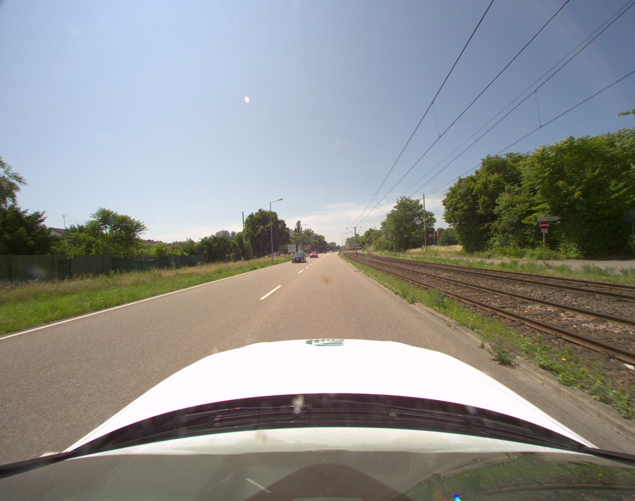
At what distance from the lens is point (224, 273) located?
60.4ft

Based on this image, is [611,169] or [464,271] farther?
[611,169]

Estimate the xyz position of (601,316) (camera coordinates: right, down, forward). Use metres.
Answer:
(5.46, 1.29, 4.63)

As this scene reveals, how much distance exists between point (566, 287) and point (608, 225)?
1629 cm

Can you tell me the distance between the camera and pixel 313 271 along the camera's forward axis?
1821 cm

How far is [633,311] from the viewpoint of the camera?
4869mm

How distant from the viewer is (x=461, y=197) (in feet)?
91.7

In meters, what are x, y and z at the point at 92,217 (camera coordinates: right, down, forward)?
(-19.14, -2.57, 19.80)

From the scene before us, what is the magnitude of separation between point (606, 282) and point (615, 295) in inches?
120

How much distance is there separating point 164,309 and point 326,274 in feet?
33.5

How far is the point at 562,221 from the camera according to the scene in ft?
60.8

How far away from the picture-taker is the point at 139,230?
844 inches

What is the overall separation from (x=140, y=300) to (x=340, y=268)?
14083mm

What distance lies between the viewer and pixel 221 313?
6181 mm

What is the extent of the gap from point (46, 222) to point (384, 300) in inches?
988

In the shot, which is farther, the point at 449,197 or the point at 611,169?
the point at 449,197

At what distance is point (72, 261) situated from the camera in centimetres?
1678

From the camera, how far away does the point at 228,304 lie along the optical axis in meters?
7.24

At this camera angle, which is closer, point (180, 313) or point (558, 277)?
point (180, 313)

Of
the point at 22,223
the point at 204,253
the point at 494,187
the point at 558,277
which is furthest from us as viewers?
the point at 204,253

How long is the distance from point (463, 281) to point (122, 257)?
97.2ft

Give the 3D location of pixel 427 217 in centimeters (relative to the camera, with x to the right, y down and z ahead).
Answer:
(2396, -706, 5392)

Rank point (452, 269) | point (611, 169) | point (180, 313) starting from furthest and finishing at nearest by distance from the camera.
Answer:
1. point (611, 169)
2. point (452, 269)
3. point (180, 313)
